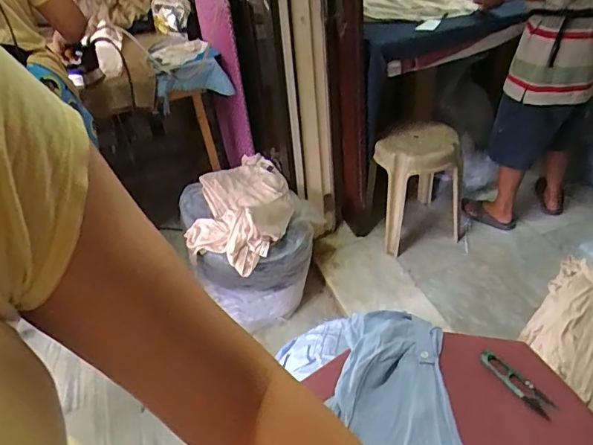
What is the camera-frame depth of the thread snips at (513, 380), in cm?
56.4
